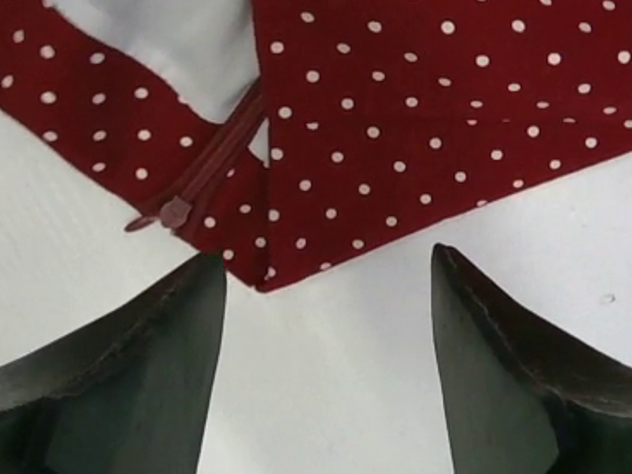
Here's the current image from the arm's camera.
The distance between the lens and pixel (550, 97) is 183 mm.
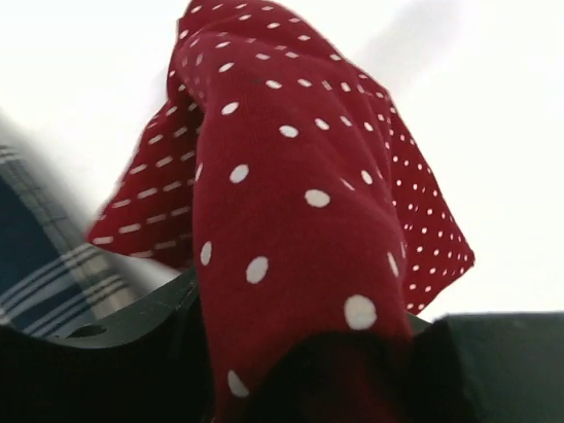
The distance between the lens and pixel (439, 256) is 219 mm.
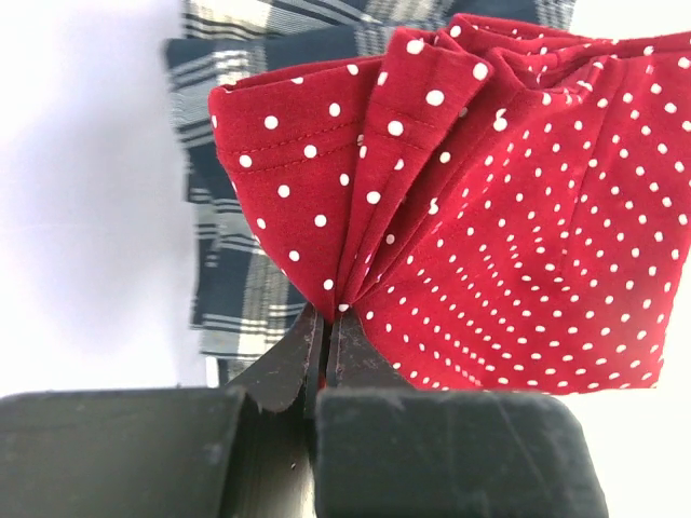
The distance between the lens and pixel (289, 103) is 110 mm.
